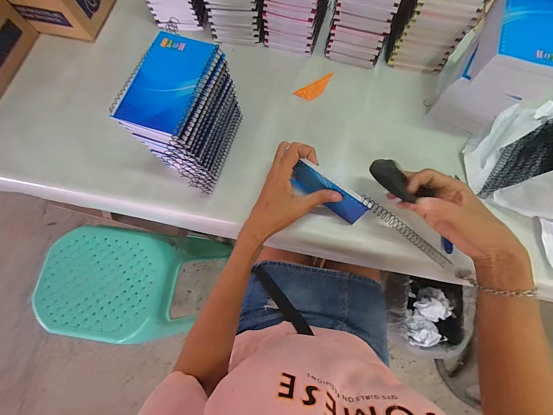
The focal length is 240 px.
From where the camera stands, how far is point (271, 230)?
317 millimetres

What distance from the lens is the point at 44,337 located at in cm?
98.3

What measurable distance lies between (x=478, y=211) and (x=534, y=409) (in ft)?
0.712

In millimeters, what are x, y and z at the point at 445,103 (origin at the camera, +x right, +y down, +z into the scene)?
(258, -160, 374)

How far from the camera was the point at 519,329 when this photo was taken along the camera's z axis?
0.902 ft

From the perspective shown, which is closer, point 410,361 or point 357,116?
point 357,116

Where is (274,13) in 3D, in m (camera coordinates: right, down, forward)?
(-0.003, -0.324, 0.407)

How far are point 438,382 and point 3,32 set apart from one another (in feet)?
5.205

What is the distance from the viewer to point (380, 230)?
0.367 meters

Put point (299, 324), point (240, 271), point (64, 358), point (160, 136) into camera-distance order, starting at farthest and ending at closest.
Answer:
point (64, 358) → point (299, 324) → point (240, 271) → point (160, 136)

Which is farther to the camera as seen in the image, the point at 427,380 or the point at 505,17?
the point at 427,380

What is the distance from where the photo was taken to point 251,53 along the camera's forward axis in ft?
1.512

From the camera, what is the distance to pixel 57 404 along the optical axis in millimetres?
963

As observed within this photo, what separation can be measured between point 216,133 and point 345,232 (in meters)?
0.243

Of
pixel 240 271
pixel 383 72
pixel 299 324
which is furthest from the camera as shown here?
pixel 383 72

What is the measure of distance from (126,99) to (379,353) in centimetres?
57.3

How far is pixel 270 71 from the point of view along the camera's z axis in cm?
44.5

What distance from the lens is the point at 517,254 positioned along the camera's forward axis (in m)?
0.275

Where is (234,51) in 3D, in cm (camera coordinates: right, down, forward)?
(-7.8, -29.2, 45.9)

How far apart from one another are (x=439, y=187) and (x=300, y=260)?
361mm

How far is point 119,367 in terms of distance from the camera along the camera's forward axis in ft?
3.235

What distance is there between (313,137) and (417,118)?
184 millimetres
